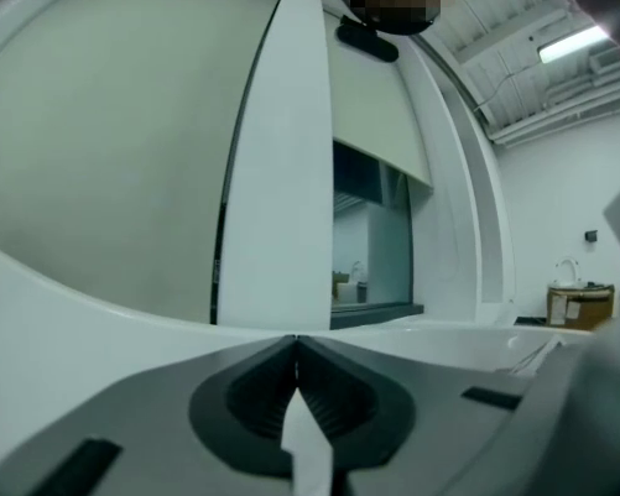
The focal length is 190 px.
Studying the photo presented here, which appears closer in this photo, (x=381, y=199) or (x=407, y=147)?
(x=407, y=147)

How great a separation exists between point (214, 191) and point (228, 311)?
12.81 inches

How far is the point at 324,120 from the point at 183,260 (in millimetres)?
508

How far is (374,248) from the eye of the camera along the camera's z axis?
1.41m

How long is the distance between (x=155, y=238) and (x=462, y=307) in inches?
53.73

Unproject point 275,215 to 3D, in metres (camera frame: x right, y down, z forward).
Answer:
(-0.066, -0.062, 0.349)

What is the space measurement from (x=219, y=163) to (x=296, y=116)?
24.2cm

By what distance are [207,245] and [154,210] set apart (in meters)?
0.16

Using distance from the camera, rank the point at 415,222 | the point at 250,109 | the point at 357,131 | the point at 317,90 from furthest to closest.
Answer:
the point at 415,222 > the point at 357,131 > the point at 317,90 > the point at 250,109

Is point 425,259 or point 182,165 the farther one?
point 425,259

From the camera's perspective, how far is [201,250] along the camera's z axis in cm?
42.6

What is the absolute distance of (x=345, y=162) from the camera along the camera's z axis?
1172mm

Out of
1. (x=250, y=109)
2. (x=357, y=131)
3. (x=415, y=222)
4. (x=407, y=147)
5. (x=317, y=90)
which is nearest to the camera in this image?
(x=250, y=109)

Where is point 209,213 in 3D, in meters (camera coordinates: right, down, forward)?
(-0.259, -0.090, 0.441)

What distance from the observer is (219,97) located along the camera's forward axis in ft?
1.49

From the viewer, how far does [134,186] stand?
342mm

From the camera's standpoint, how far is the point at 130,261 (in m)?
0.34

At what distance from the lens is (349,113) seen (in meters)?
0.73

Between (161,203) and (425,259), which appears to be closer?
(161,203)

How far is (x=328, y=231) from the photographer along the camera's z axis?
0.40 m

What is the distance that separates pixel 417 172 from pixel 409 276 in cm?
65.6

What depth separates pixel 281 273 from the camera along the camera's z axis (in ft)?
1.13

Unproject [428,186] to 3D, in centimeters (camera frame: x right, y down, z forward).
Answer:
(74.1, -38.1, 103.2)
